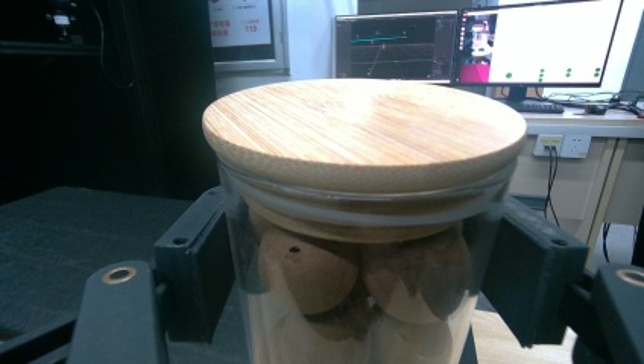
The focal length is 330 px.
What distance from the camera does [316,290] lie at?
61 millimetres

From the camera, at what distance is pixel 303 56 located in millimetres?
1579

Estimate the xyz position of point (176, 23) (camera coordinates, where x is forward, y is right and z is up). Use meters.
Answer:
(1.436, -0.632, 0.694)

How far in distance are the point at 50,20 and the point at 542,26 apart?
1.965 meters

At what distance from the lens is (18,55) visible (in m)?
1.172

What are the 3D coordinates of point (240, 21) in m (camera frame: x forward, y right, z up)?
(1.536, -0.377, 0.748)

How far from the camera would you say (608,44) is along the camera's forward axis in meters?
1.373

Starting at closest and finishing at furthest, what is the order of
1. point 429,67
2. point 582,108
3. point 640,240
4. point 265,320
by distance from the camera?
point 265,320
point 640,240
point 582,108
point 429,67

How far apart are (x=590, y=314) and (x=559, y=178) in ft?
5.074

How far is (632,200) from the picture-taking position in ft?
4.134

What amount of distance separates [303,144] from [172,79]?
165.6cm

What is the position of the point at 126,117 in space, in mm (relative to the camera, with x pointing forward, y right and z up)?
(1432, -849, 281)

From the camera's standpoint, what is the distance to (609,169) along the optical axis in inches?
49.10

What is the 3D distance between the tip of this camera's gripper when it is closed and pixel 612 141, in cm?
154.0

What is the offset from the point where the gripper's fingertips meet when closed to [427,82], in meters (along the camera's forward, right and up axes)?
(1.578, 0.536, 0.516)

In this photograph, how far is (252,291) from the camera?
2.87 inches

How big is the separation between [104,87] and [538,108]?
185.2cm

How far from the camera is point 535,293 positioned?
0.072 metres

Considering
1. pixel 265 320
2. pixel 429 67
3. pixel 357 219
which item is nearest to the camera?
pixel 357 219

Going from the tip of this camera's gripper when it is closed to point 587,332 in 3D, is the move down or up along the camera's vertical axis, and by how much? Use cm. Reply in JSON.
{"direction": "down", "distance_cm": 2.4}

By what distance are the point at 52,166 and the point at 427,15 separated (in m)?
1.827

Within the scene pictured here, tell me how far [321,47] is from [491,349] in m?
1.547

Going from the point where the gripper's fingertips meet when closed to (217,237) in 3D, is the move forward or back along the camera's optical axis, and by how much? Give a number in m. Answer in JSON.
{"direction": "back", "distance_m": 0.034}

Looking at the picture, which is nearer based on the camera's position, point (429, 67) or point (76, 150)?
point (76, 150)

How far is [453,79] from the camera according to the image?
1639 millimetres

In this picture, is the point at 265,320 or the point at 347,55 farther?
the point at 347,55

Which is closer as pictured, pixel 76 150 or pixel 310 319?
pixel 310 319
